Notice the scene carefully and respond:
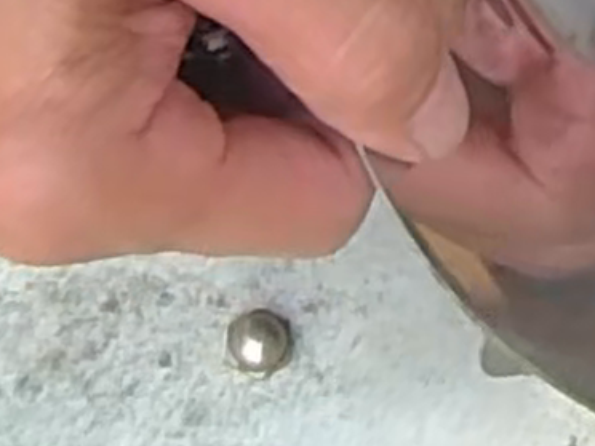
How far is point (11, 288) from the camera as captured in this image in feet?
1.209

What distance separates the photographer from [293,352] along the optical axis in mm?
363

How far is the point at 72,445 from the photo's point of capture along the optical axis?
0.356 metres

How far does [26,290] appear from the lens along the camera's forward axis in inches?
14.52

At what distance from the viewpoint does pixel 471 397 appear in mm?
357

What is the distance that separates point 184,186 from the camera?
18.0 cm

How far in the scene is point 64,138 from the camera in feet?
0.549

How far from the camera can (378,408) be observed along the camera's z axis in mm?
358

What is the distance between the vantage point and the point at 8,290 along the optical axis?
1.209 feet
